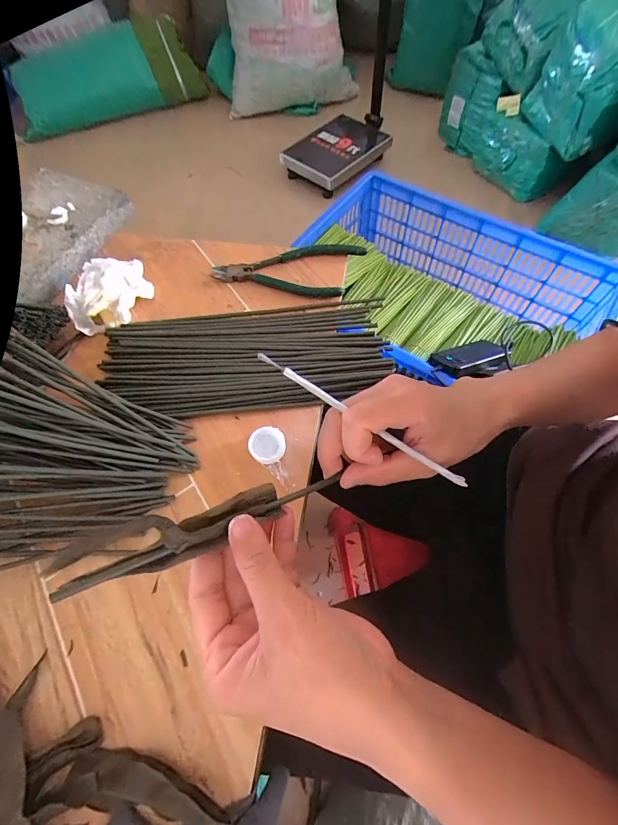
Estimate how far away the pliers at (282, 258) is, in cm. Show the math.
Opposite edges: (211, 275), (366, 249)
True span parallel to the image plane ~ 18.5 cm
Span in the image = sqrt((366 - 211)**2 + (275 - 249)**2) = 157 px
Focal length ~ 350 px
Distance = focal length * true span / span in the image = 350 * 18.5 / 157 = 41.2 cm
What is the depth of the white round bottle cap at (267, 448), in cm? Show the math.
Opposite edges: (267, 426), (267, 466)
True span parallel to the image plane ~ 3.7 cm
Span in the image = 466 - 426 = 40 px
Distance = focal length * true span / span in the image = 350 * 3.7 / 40 = 32.4 cm
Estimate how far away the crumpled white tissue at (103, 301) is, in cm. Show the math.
Opposite edges: (64, 296), (154, 296)
True span parallel to the image plane ~ 10.2 cm
Span in the image = 154 - 64 = 90 px
Distance = focal length * true span / span in the image = 350 * 10.2 / 90 = 39.7 cm
